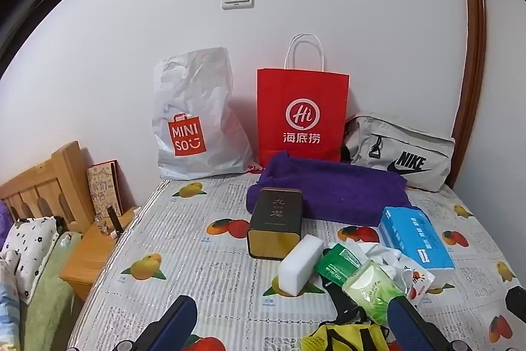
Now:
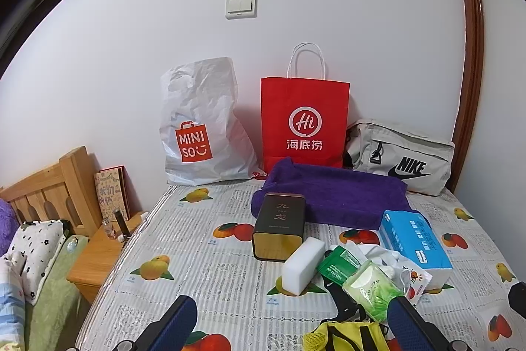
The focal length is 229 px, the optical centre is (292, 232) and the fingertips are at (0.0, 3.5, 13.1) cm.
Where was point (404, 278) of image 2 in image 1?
[405, 278]
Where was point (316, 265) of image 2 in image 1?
[314, 264]
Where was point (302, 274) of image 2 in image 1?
[299, 273]
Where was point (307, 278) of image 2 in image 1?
[305, 278]
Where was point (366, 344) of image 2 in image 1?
[367, 348]
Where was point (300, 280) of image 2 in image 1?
[297, 280]
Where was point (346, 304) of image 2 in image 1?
[345, 305]
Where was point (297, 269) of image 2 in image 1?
[295, 268]
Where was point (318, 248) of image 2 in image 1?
[316, 246]
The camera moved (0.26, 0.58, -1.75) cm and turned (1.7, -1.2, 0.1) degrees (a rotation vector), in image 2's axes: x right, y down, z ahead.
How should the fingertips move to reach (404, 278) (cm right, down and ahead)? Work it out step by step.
Match in image 1: (405, 278)
Lens distortion: too large to triangulate
Depth by eye ≈ 31.5 cm
Right of the camera ≈ 17.0 cm
Down from the camera ≈ 7.1 cm
From the fingertips = (right, down, depth) - fingertips = (17.0, 7.1, 31.5) - (0.0, 3.5, 13.1) = (17.0, 3.6, 18.4) cm
If I closed now, would that point be between the fingertips? no
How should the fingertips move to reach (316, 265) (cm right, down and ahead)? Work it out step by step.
Match in image 1: (314, 264)
Lens distortion: small
Without the rotation = (314, 264) rotated by (-1.7, 1.2, -0.1) degrees = (319, 271)
Shift in y = 271 - 265 = 6 px, too small to triangulate
Depth by eye ≈ 34.5 cm
Right of the camera ≈ 3.5 cm
Down from the camera ≈ 5.1 cm
From the fingertips = (right, down, depth) - fingertips = (3.5, 5.1, 34.5) - (0.0, 3.5, 13.1) = (3.5, 1.6, 21.4) cm
If I closed now, would that point be between the fingertips? no
